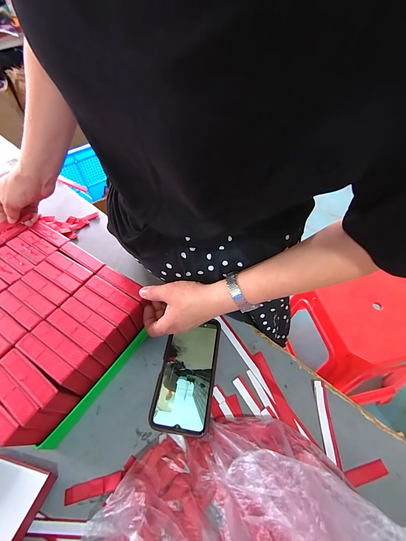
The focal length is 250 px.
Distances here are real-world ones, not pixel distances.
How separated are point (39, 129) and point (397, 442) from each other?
0.645 m

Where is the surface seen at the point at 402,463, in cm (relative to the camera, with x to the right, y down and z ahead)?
(24.8, 24.0, 31.5)

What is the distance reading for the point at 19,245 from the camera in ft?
1.413

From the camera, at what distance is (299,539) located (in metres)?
0.190

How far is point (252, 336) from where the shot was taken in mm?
416

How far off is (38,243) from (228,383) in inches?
15.18

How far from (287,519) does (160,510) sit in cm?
13.1

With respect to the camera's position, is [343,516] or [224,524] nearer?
[343,516]

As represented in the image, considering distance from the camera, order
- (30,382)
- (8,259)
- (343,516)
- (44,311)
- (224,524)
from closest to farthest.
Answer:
(343,516) < (224,524) < (30,382) < (44,311) < (8,259)

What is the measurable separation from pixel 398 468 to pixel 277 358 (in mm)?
184

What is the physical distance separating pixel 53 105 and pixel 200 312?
345 millimetres

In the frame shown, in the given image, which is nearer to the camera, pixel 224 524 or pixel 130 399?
pixel 224 524

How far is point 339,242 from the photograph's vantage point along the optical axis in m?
0.261

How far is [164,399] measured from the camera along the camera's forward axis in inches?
13.85

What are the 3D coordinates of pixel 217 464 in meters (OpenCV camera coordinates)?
(0.017, 0.216, 0.282)

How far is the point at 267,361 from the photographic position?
0.390m

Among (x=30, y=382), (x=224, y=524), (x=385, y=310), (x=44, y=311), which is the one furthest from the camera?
(x=385, y=310)

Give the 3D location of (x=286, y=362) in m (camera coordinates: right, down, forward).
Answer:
(0.129, 0.142, 0.388)

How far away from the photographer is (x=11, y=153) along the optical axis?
2.754 ft

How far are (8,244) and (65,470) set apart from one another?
35.6 centimetres

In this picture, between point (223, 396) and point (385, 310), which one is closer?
point (223, 396)

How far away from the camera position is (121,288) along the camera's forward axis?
1.203 feet

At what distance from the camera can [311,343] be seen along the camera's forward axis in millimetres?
1126
